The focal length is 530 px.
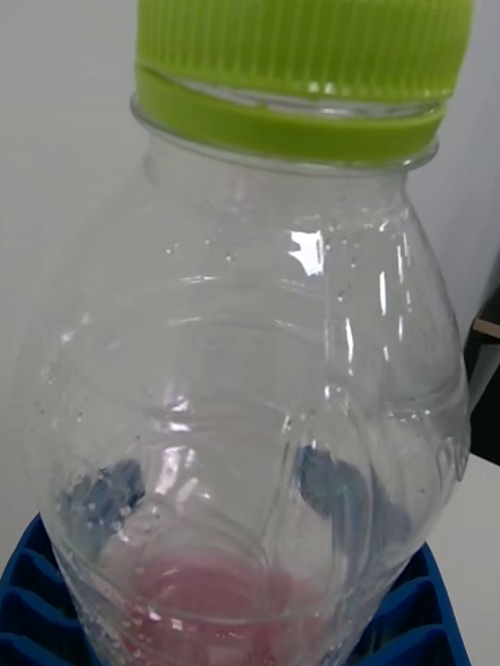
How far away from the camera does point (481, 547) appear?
564 mm

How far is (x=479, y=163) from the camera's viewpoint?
782 millimetres

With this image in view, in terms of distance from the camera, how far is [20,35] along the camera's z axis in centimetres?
18.3

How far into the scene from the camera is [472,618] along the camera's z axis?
49.6cm

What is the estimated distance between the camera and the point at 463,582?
527 millimetres

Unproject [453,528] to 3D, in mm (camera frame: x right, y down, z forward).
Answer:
(217, 209, 582)

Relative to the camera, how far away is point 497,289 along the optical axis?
1.38m

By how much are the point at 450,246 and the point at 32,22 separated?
735mm

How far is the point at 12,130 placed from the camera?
0.19m

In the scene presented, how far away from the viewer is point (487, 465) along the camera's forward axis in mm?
668

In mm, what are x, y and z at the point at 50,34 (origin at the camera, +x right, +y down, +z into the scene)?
(-76, -114, 193)

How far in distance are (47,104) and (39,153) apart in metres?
0.02

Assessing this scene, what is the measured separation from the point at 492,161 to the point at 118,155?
78.3cm

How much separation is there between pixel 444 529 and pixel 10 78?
22.74 inches

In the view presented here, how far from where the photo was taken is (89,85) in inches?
8.42

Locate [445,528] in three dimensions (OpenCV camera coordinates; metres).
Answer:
(0.209, 0.209, 0.581)

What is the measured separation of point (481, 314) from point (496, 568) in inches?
33.26
